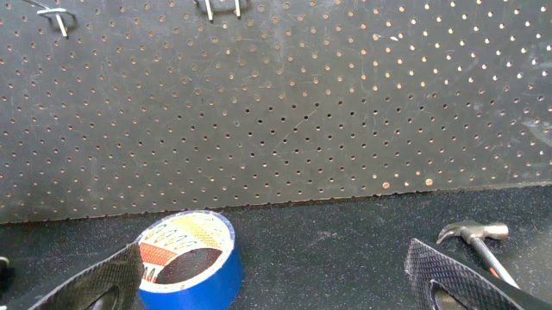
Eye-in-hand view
[request] I need the distance between the fingertips and the hammer. Give it in meters.
[reply] 0.258 m
[request] I need the distance between the fingertips and the tape roll. Give it in meters.
[reply] 0.226 m
